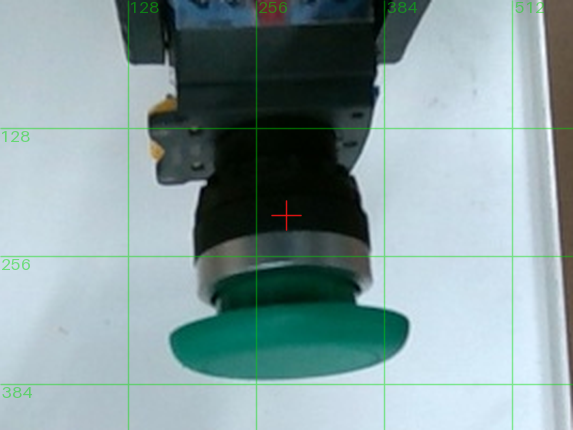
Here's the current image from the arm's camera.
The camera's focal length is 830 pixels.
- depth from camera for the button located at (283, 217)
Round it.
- Around 13 centimeters.
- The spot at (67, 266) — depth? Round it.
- Around 24 centimeters.
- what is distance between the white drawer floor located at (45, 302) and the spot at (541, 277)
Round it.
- Around 14 centimeters.
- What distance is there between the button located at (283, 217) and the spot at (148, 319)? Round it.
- Around 11 centimeters.
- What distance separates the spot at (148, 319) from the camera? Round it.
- Around 23 centimeters.
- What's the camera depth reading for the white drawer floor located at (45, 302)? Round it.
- Around 24 centimeters.
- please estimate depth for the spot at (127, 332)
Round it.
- Around 23 centimeters.
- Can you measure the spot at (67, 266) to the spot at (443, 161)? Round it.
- Around 11 centimeters.
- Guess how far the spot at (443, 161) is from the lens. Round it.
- Around 24 centimeters.
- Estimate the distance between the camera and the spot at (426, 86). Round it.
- Around 25 centimeters.
